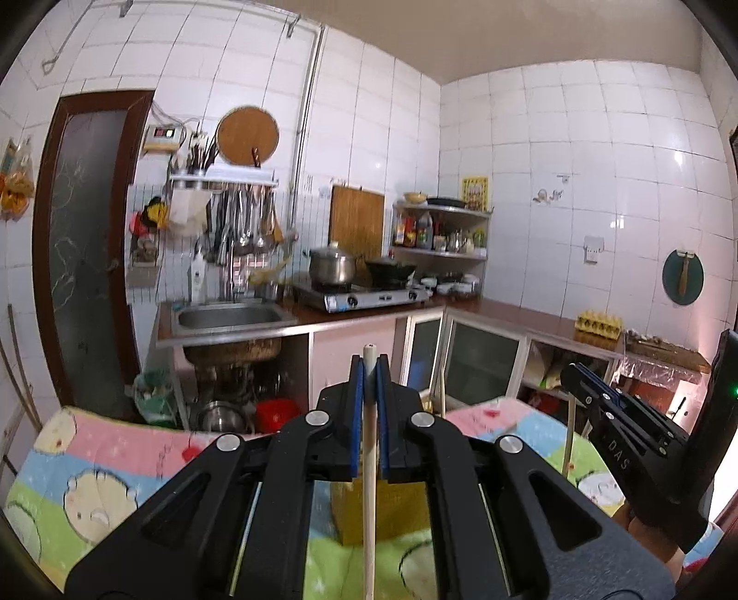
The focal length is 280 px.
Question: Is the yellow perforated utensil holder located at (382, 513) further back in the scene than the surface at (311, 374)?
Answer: no

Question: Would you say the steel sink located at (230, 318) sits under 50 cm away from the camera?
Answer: no

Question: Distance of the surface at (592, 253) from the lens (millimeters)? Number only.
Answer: 1394

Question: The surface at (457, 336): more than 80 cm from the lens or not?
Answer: yes

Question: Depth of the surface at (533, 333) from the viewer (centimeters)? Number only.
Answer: 126.4

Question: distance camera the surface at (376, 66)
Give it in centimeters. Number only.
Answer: 168.0

